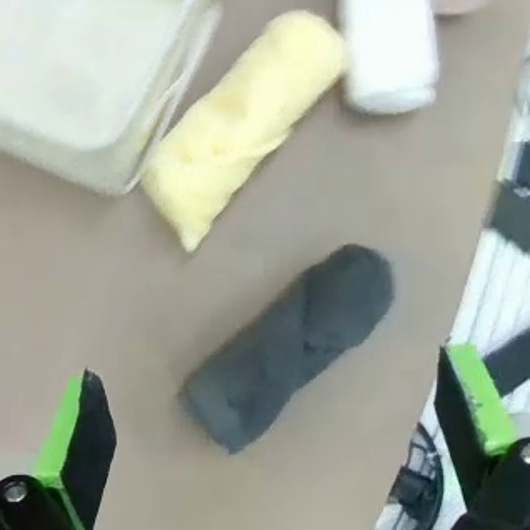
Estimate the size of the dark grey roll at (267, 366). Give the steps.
Real size ≈ 20.3 cm
Edge pixels: (204, 426), (383, 259)
Apparent size = sqrt((383 - 204)^2 + (426 - 259)^2) = 245 px
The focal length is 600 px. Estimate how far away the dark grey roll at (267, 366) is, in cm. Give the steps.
Distance = focal length * real size / apparent size = 600 * 20.3 / 245 = 49.7 cm
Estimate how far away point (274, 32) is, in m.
0.527
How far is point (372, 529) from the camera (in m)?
0.519
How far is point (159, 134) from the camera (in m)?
0.562
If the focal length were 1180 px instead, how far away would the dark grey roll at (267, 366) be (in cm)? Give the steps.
Distance = focal length * real size / apparent size = 1180 * 20.3 / 245 = 97.8 cm
